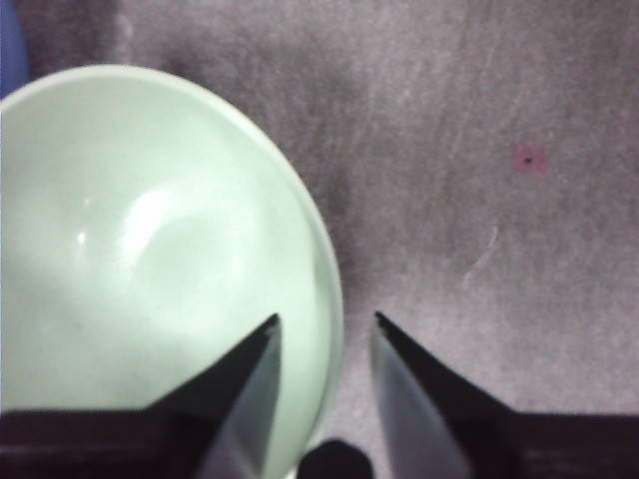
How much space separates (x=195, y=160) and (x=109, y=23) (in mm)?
75

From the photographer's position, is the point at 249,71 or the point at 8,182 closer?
the point at 8,182

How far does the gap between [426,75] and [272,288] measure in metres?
0.091

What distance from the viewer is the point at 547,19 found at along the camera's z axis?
0.477 feet

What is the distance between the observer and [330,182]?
6.42 inches

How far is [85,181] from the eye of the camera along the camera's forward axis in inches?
6.19

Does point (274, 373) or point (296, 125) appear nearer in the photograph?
point (274, 373)

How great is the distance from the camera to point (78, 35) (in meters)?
0.182

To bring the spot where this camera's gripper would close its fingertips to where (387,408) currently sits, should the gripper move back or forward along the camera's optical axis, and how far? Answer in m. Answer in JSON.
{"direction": "back", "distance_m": 0.052}

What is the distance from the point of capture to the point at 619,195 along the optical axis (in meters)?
0.144

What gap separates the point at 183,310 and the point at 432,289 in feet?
0.309

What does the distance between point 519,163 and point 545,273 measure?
0.124ft

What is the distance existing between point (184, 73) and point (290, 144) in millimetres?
51

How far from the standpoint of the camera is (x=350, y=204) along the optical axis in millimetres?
162

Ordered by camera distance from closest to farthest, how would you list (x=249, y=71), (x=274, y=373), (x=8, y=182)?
(x=274, y=373) < (x=8, y=182) < (x=249, y=71)

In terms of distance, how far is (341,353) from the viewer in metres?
0.103

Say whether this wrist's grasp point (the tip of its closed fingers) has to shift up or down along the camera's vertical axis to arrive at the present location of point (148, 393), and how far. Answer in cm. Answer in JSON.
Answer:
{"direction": "down", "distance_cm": 3.3}

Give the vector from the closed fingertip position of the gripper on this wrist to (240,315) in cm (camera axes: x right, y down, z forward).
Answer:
(-3.2, 0.3, 3.3)

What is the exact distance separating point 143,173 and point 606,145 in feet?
0.508

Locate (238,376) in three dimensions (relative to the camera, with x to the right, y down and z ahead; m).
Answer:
(-0.017, 0.026, 0.086)

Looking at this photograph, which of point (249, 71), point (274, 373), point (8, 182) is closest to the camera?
point (274, 373)

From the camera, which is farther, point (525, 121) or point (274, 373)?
point (525, 121)

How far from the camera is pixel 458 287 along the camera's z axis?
0.156 m

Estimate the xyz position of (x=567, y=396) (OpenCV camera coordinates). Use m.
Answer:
(0.080, 0.053, 0.150)

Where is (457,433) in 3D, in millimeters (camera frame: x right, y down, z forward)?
(16, 24, 56)

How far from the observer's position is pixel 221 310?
169 millimetres

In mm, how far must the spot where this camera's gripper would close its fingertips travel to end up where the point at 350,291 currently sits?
32
